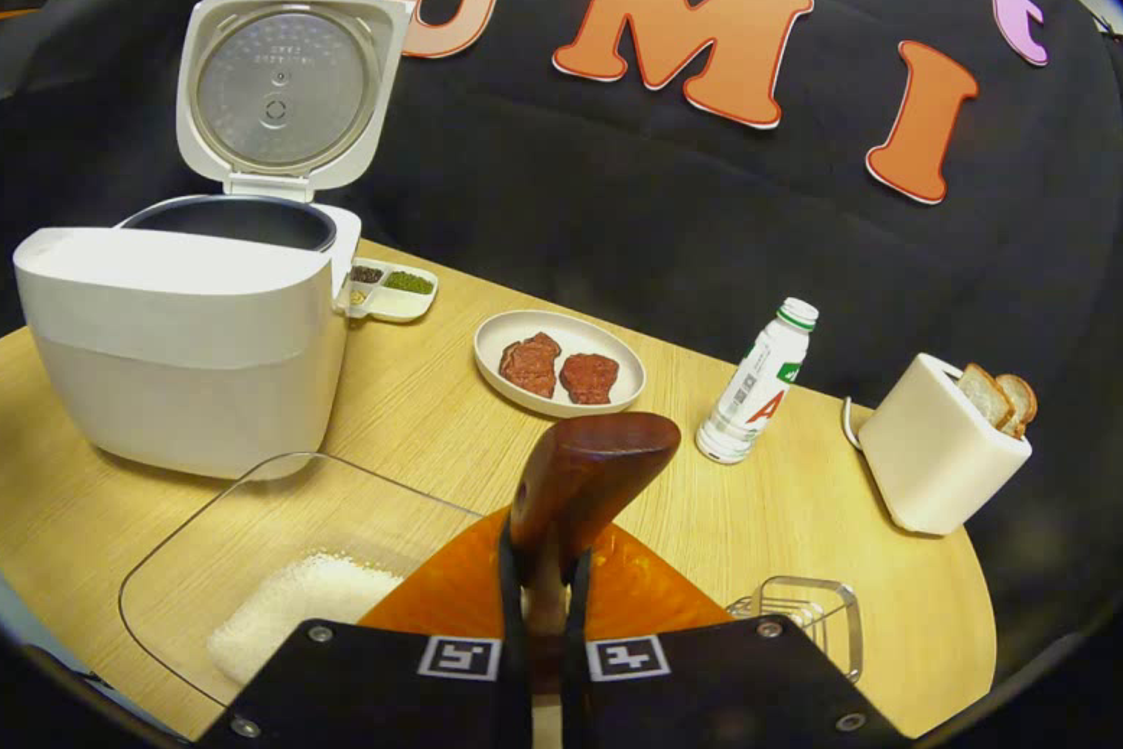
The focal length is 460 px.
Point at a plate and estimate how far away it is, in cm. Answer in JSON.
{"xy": [507, 328], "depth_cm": 57.9}
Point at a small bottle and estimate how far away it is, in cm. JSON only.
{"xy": [770, 368], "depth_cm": 38.2}
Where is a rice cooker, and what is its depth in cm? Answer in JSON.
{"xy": [179, 299], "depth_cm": 17.2}
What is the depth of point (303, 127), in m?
0.370
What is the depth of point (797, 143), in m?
0.564
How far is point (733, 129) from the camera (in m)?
0.589
